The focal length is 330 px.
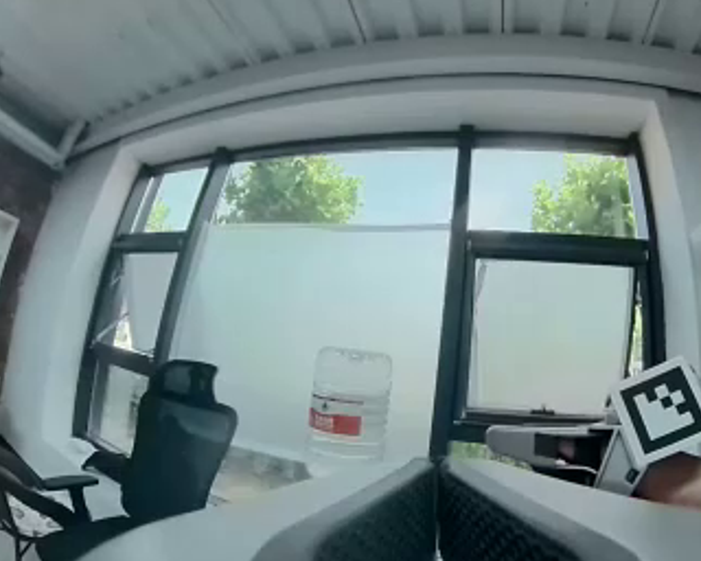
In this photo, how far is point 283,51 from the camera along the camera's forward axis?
1955 mm

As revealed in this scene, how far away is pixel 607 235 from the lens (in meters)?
1.411

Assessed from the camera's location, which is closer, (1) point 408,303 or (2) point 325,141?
(1) point 408,303

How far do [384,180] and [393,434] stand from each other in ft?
4.756

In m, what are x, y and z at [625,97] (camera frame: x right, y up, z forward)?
(1.349, 0.996, 1.219)

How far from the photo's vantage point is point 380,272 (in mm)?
1812

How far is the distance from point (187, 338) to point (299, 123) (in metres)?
1.586

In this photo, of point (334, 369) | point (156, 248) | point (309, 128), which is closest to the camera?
point (334, 369)

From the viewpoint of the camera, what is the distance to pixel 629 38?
45.96 inches

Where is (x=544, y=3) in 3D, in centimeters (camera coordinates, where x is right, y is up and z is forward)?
(87.9, 144.2, 121.6)

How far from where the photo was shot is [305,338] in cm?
187.8

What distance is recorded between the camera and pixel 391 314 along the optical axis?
5.648 ft

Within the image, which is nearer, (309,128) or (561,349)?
(561,349)

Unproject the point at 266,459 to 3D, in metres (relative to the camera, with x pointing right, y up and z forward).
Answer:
(-0.522, -1.014, 1.809)

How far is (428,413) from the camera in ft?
4.941

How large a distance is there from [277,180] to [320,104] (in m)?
0.637

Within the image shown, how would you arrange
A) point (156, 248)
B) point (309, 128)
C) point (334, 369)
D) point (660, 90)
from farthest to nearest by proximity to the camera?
point (156, 248) → point (309, 128) → point (660, 90) → point (334, 369)

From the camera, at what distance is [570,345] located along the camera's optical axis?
138.4cm

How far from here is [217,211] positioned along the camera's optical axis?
2.466 metres

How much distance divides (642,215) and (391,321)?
1454 millimetres

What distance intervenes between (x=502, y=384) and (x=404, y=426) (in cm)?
53.8

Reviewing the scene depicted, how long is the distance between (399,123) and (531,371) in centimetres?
162.4

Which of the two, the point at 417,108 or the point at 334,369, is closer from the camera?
the point at 334,369
